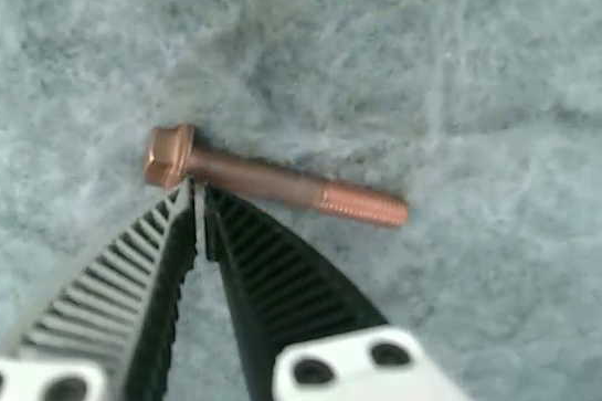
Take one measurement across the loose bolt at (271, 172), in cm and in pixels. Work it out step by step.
Actual size ≈ 6.7 cm
Endpoints: (145, 151), (389, 192)
Size in pixels = √((389 - 145)² + (192 - 151)²) = 247 px
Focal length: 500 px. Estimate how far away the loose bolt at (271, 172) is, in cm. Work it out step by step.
Distance from the camera = focal length · actual size / size in pixels = 500 · 6.7 / 247 = 13.6 cm
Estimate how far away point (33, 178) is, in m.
0.133
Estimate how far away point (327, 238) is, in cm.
14.3
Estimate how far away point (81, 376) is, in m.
0.070
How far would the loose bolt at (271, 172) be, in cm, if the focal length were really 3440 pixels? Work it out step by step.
Distance from the camera = focal length · actual size / size in pixels = 3440 · 6.7 / 247 = 93.3 cm
